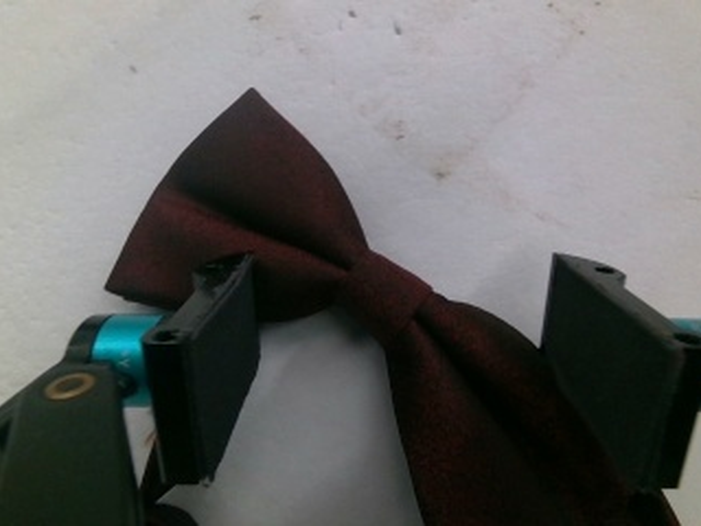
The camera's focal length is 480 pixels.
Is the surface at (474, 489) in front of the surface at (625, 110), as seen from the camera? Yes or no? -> Yes
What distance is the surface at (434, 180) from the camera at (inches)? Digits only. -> 4.9
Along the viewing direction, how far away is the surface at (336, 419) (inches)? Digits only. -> 4.3
